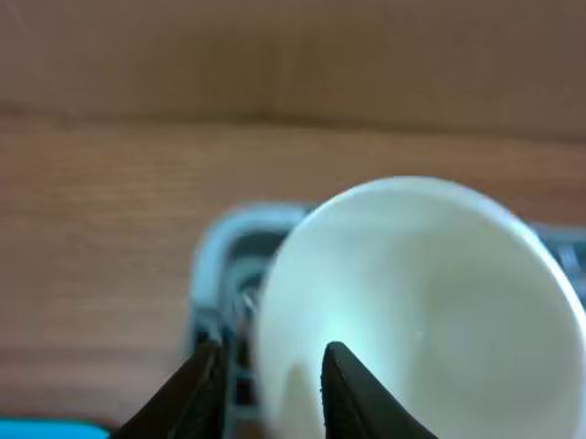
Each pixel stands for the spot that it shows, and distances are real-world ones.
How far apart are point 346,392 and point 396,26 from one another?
0.661 feet

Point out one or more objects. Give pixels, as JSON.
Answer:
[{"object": "small white cup", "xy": [436, 304]}]

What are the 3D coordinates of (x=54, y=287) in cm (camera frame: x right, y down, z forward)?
(-13.9, 3.9, 22.2)

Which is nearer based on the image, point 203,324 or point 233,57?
point 203,324

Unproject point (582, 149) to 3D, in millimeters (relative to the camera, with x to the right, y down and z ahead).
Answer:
(223, -54, 314)

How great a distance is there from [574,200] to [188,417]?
1.050 feet

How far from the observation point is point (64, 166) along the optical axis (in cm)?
25.6

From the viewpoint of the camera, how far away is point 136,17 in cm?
20.8

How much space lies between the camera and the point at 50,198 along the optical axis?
245mm

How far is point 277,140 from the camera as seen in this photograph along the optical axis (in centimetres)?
28.5

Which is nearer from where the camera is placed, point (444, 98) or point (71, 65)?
point (71, 65)

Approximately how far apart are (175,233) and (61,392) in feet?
0.34

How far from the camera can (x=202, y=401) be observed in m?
0.07

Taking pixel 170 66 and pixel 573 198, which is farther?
pixel 573 198

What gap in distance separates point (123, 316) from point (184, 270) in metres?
0.04

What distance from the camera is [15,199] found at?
24.3 cm

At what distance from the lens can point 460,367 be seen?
12.5 cm

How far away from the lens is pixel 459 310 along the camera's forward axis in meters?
0.12
